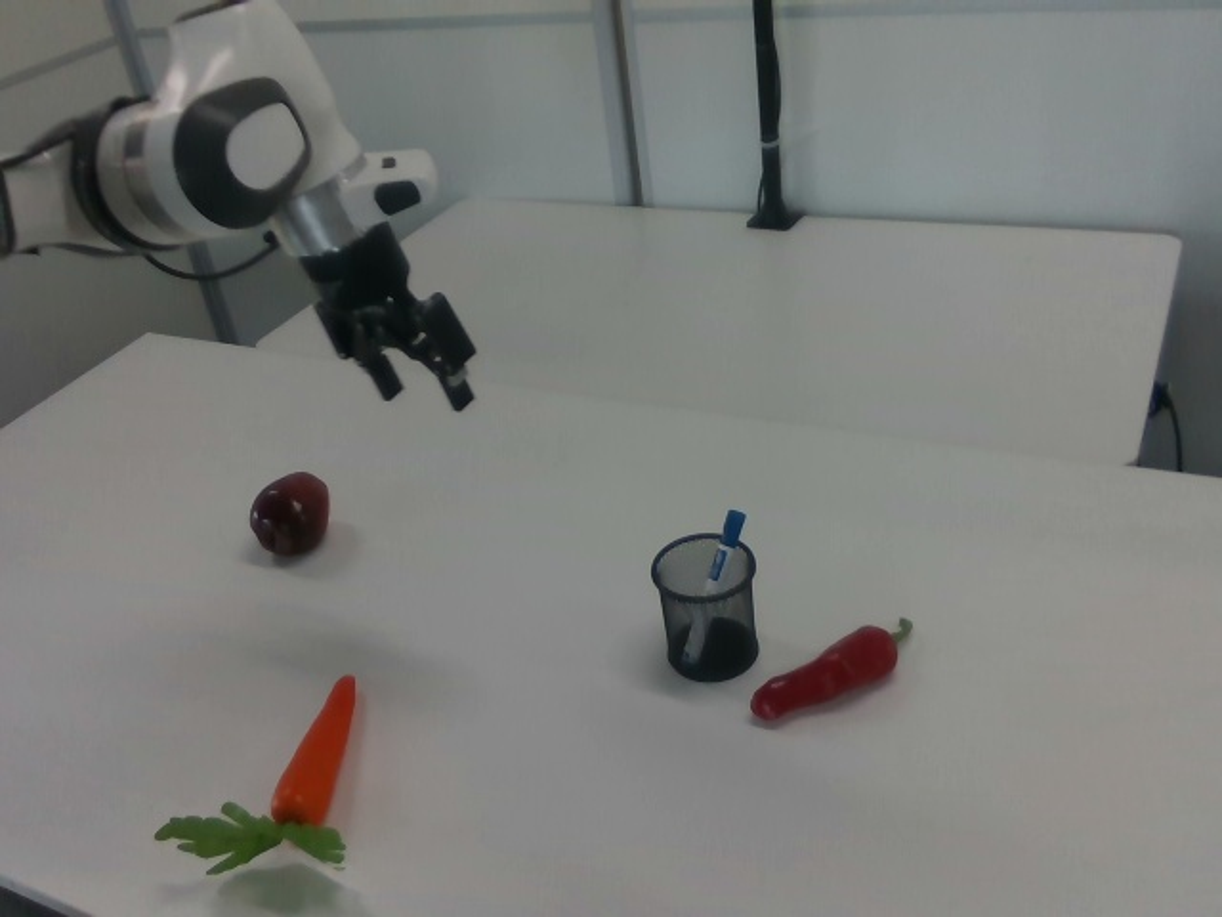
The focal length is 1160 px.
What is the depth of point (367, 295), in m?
0.90
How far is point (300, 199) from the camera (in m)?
0.84
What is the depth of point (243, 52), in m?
0.78
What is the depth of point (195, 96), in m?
0.75
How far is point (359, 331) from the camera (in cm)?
94.6
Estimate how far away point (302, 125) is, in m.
0.81
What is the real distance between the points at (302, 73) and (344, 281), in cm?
15.4
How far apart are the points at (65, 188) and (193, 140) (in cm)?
11.2
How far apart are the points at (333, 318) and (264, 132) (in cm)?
23.2
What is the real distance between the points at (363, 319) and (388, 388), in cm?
8.9
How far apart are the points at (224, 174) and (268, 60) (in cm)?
10.2
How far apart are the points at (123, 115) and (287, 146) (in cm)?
10.8
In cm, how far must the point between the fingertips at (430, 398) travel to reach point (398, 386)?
4.5
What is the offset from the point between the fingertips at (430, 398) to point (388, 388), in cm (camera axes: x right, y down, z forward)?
-4.0, -0.9, 2.0
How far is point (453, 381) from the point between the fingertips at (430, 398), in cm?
6.3
